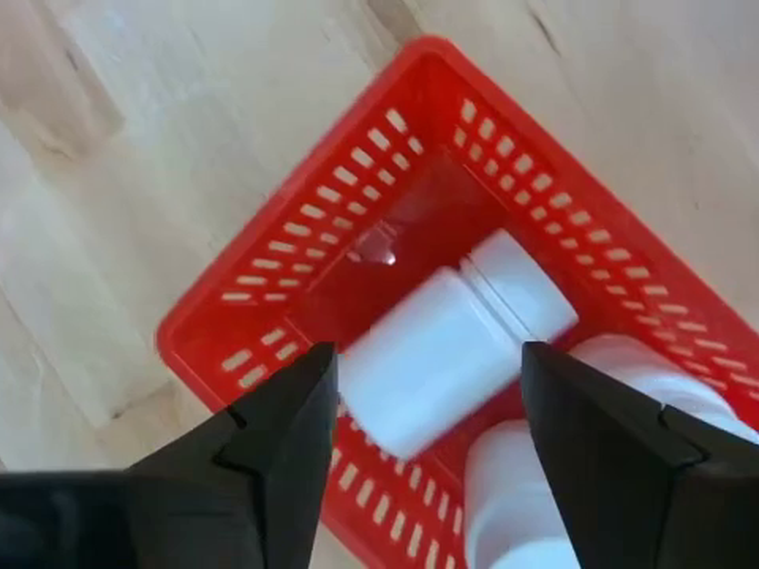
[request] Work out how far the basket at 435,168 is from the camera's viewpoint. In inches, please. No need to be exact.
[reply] 7in.
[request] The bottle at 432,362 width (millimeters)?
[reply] 39mm.
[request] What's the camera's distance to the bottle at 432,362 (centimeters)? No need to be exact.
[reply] 15cm.
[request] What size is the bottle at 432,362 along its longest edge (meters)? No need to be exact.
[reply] 0.07m.
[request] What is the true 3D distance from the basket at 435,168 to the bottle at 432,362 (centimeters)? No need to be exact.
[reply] 7cm.
